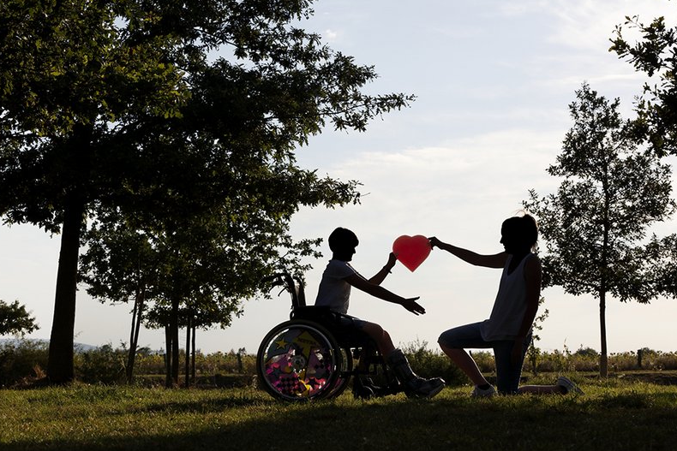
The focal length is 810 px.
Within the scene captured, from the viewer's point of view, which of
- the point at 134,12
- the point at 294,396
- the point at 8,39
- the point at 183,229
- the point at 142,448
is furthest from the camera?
the point at 183,229

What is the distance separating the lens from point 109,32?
15110 millimetres

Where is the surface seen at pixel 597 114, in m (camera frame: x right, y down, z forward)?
(8.81, -3.79, 27.65)

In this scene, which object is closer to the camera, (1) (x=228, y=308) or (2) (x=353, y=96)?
(2) (x=353, y=96)

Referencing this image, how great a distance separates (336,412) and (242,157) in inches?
524

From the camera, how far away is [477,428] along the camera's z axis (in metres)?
7.37

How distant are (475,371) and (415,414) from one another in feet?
6.62

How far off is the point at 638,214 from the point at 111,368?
18.3 meters

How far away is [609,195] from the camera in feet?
88.3

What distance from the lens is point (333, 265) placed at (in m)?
10.0

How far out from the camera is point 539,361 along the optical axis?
94.7 ft

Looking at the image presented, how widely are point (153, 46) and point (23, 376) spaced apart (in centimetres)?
1333

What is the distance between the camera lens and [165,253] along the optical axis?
2716 centimetres

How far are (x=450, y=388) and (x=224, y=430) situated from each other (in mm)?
9226

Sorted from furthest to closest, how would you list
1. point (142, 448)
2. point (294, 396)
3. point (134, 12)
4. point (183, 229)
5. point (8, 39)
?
point (183, 229), point (134, 12), point (8, 39), point (294, 396), point (142, 448)

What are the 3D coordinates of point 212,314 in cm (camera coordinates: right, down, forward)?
(-459, 326, 2968)

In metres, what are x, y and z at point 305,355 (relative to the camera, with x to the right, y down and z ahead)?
(-0.40, 1.59, 9.93)

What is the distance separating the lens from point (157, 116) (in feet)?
67.1

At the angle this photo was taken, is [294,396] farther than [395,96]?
No

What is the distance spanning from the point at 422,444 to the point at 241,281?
67.2 feet

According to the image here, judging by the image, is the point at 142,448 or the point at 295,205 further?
the point at 295,205

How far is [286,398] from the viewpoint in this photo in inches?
392

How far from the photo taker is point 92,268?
93.3 ft
